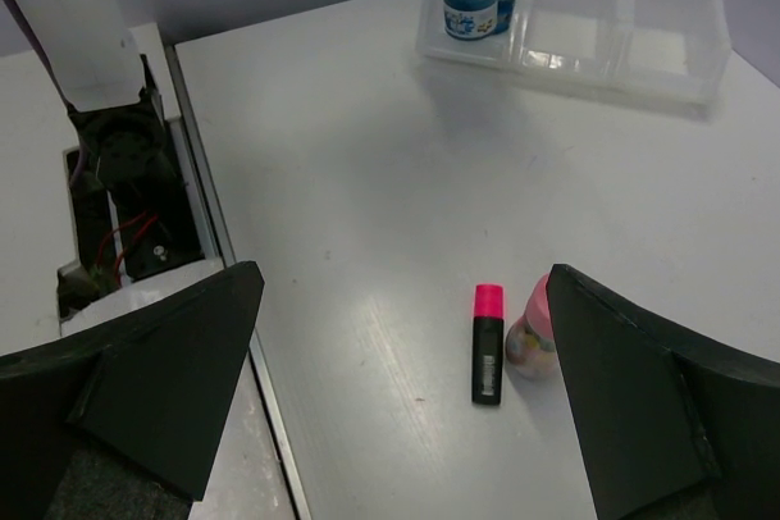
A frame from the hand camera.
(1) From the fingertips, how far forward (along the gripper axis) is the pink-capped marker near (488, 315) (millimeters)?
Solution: ~133 millimeters
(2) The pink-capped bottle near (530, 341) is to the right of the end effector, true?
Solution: Yes
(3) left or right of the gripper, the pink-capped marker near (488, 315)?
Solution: Right
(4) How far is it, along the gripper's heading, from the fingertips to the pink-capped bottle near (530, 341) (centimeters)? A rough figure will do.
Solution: ~9 centimeters
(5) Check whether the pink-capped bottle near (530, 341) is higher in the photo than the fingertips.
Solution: No
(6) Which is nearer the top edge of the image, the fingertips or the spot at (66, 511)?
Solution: The fingertips
